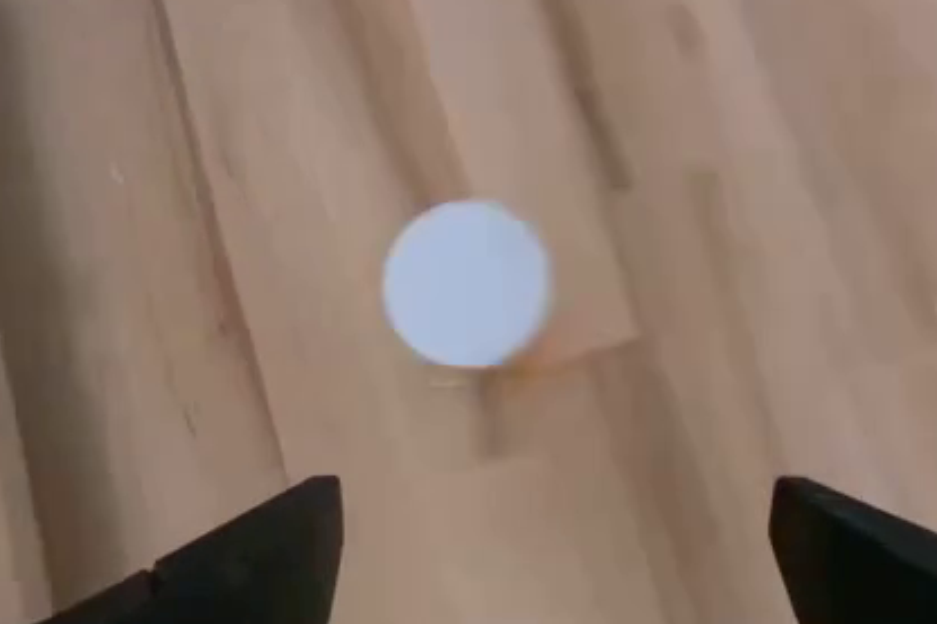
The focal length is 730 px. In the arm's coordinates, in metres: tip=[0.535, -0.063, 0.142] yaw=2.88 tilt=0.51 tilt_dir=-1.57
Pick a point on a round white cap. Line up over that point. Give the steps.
Round white cap: at (469, 269)
Going straight down, the gripper lands at: (590, 486)
Offset right in the image ≈ -0.029 m
Offset up in the image ≈ 0.058 m
Image right, in the arm's axes = (cos(yaw), sin(yaw)) = (cos(2.88), sin(2.88)) = (-0.966, 0.259)
Image up, in the arm's axes = (-sin(yaw), cos(yaw)) = (-0.259, -0.966)
Move = offset right × image right + offset up × image up = -0.029 × (-0.966, 0.259) + 0.058 × (-0.259, -0.966) = (0.013, -0.064) m
Goal = tip + move = (0.535, -0.063) + (0.013, -0.064) = (0.548, -0.127) m
Length of the move = √(0.013² + (-0.064)²) = 0.065 m
Lined up to begin with (within 0.02 m)? 0.065 ≥ 0.02, so no
